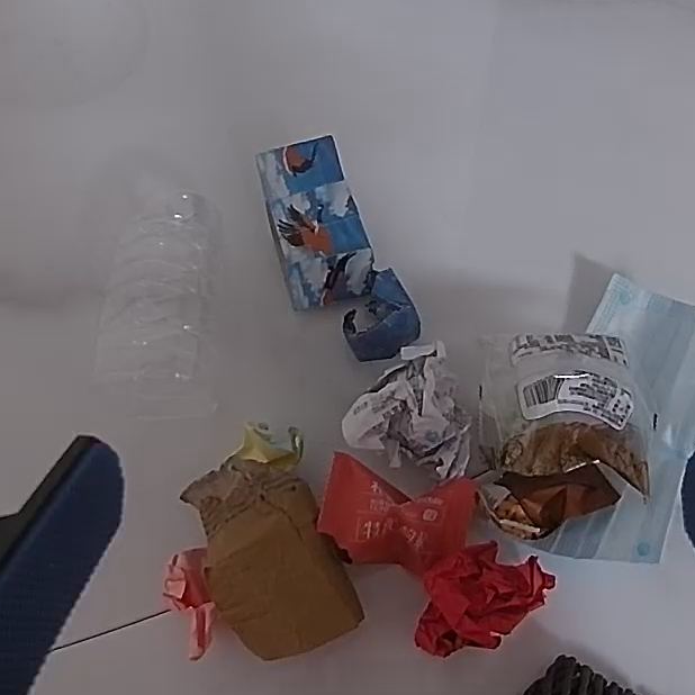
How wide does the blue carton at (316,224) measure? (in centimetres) About 5 cm
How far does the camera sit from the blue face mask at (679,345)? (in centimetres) About 36 cm
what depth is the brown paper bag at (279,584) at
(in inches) About 11 in
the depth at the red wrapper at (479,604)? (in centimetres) About 27 cm
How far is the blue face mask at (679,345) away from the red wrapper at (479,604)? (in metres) About 0.18 m
